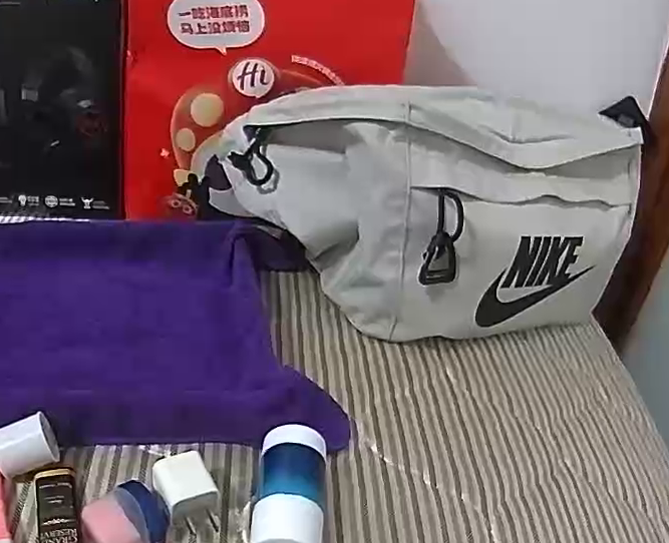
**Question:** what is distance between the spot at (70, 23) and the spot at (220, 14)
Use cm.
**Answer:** 12 centimeters or so.

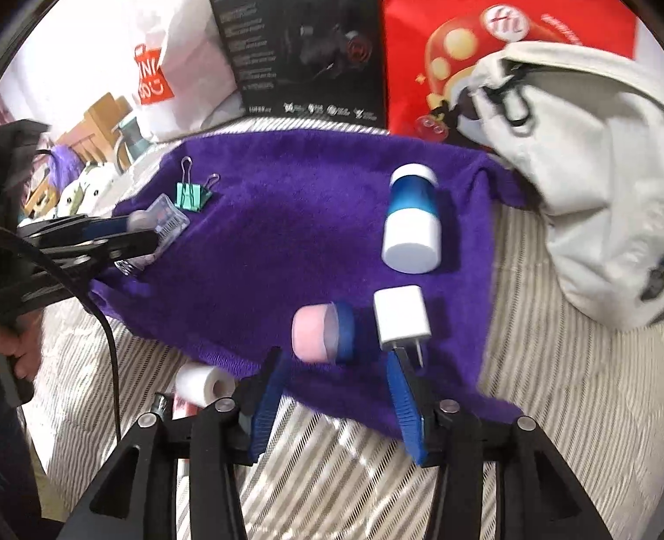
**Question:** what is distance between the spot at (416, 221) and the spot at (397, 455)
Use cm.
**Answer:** 14 centimeters or so.

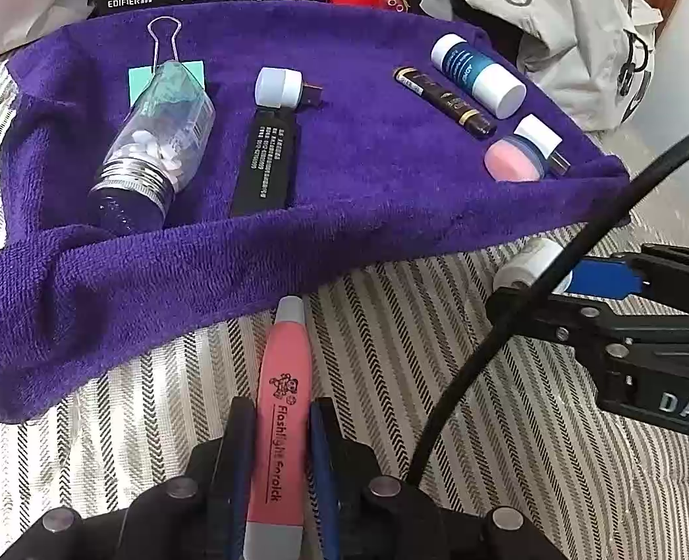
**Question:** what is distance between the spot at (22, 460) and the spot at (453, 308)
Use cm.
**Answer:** 17 centimeters or so.

